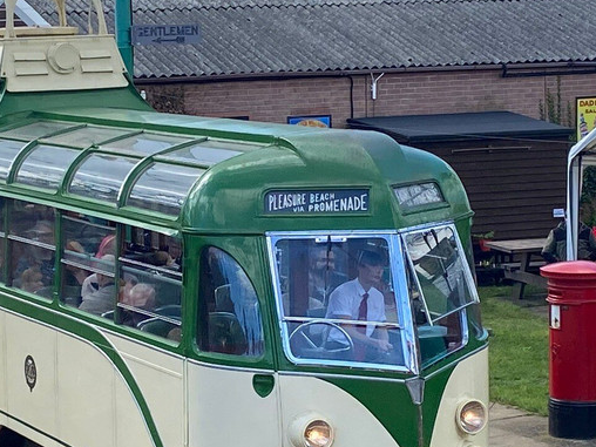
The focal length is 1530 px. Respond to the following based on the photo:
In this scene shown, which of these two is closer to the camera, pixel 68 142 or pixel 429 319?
pixel 429 319

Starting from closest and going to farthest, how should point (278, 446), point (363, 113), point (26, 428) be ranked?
point (278, 446), point (26, 428), point (363, 113)

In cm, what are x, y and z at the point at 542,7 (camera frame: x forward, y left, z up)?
(2774, -436, 385)

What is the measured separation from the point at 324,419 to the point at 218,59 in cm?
1483

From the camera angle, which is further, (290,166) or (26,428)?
(26,428)

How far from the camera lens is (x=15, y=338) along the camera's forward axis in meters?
11.2

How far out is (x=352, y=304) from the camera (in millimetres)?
8937

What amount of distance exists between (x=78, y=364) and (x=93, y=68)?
372 centimetres

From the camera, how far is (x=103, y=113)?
12285 mm

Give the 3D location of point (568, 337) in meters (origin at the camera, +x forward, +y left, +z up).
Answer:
(12.08, -2.10, -0.88)

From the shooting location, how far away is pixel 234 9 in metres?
25.6

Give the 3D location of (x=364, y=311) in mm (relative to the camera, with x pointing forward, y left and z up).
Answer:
(8934, -383, -510)

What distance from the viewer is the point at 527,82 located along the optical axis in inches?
980

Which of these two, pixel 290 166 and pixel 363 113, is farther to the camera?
pixel 363 113

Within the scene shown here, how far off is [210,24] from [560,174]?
6.18 m

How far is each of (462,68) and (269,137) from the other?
15007 mm

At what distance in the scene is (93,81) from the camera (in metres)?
13.2

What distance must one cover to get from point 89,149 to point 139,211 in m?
1.29

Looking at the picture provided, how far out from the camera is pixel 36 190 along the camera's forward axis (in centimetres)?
1092

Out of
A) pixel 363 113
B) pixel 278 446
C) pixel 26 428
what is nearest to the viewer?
pixel 278 446

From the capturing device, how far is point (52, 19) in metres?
24.1

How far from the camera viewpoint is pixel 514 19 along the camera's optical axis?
26740 millimetres

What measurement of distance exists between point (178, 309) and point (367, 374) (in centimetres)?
122
